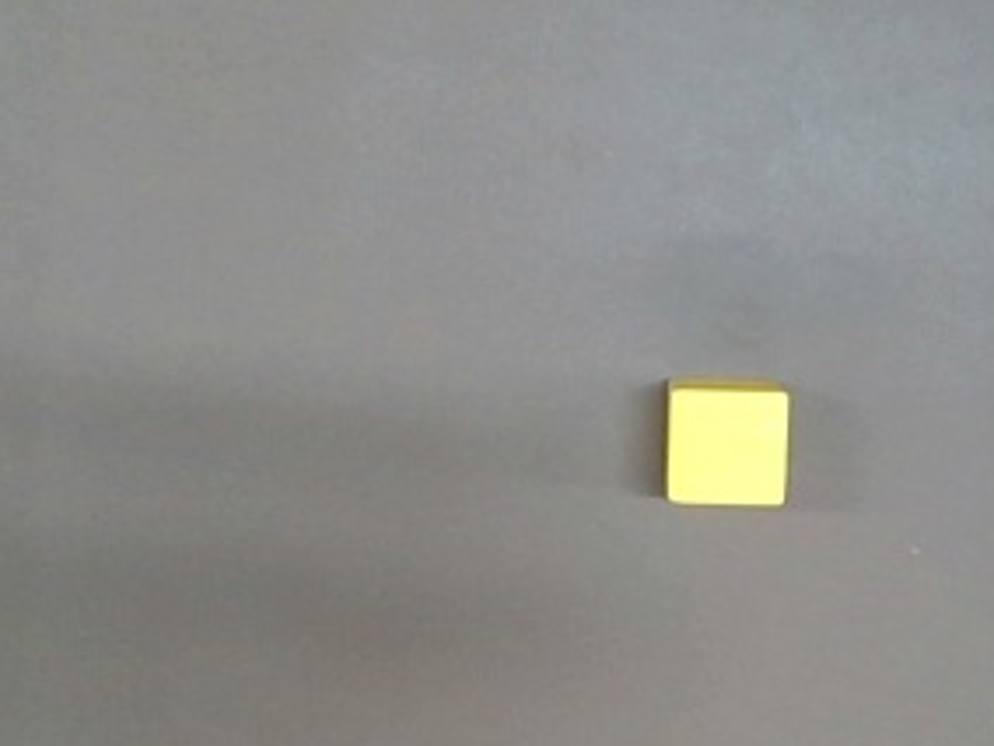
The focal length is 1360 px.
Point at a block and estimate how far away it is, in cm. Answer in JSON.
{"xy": [729, 446], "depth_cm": 57.9}
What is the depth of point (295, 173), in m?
0.609
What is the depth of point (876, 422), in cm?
62.1
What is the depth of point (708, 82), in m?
0.600
